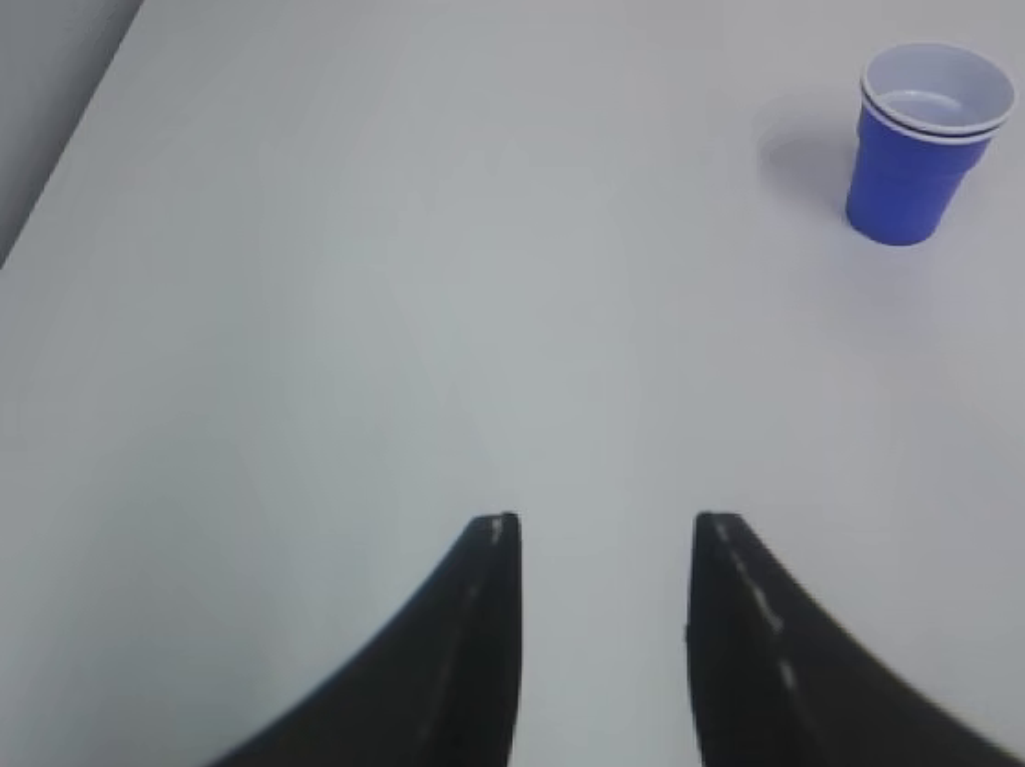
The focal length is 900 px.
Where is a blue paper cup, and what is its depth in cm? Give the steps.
Position in the image: (937, 101)
Opposite edges: (861, 106), (965, 172)
Size in pixels = sqrt((965 - 861)**2 + (172 - 106)**2) = 123 px
True size ~ 6.1 cm
Depth = focal length * true size / size in pixels = 900 * 6.1 / 123 = 44.6 cm
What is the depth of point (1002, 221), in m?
0.51
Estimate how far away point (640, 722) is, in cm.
33.9
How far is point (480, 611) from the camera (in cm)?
9.1
